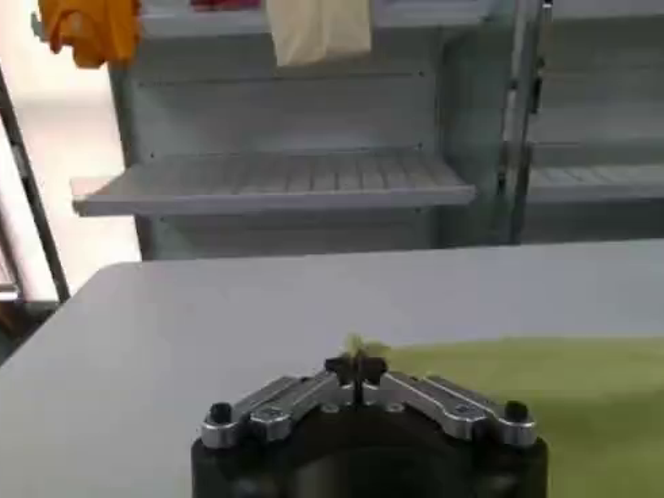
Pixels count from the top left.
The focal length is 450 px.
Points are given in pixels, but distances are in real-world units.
How far apart, point to point, are the spot at (647, 383) and the spot at (423, 177)? 815 mm
How much farther from the viewer is the spot at (156, 62) than the spot at (154, 192)? 188 mm
how far away is the spot at (377, 302) from the camera in this shot 436 mm
Which is closest to the camera between the spot at (624, 84) and the spot at (423, 177)? the spot at (423, 177)
Does the camera see the spot at (647, 383) from a shorter distance than the spot at (244, 169)? yes
